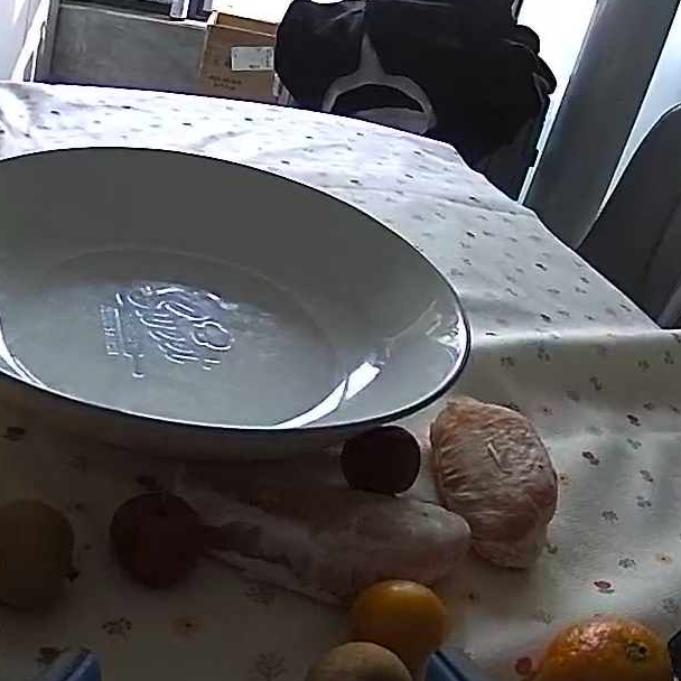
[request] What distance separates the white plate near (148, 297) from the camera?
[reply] 32.5 cm
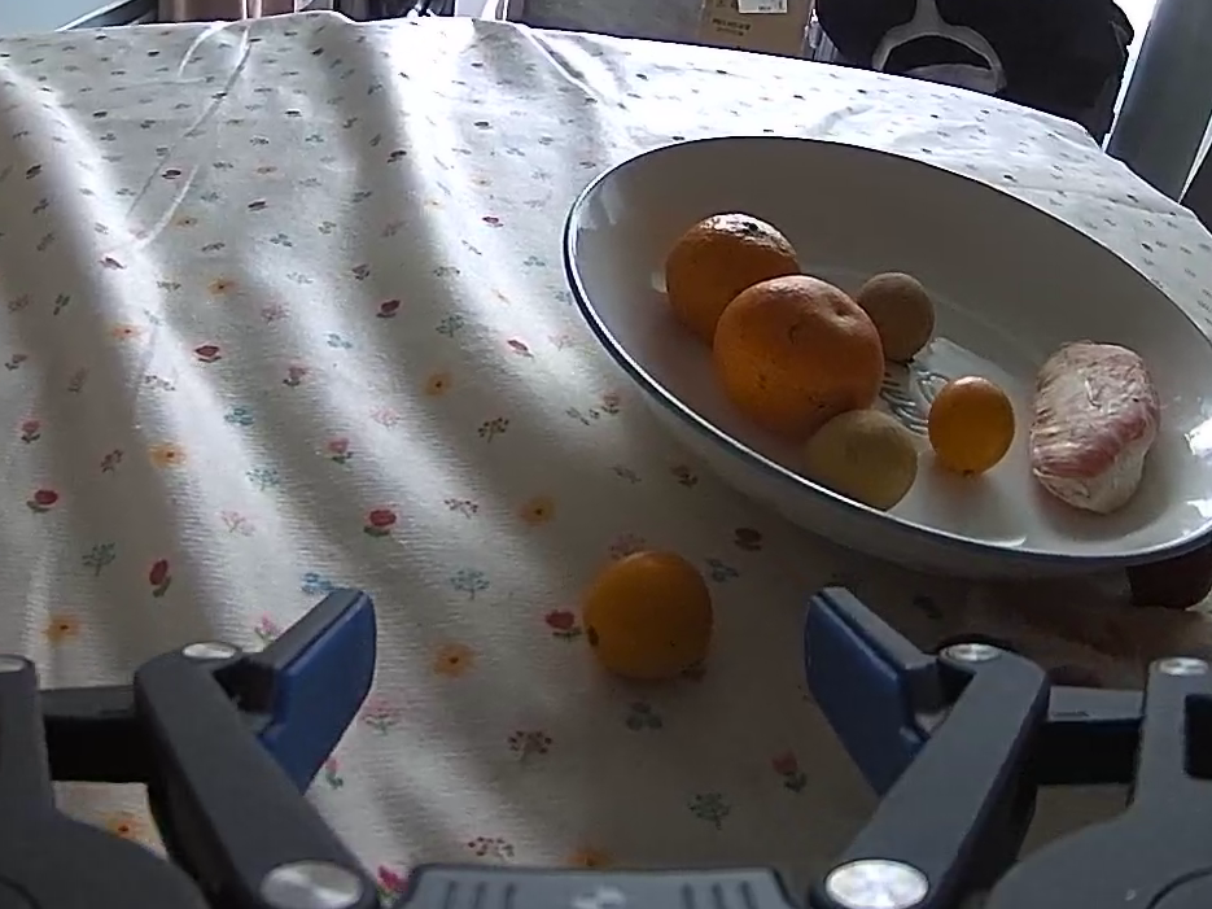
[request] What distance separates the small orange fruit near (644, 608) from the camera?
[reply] 18.0 cm
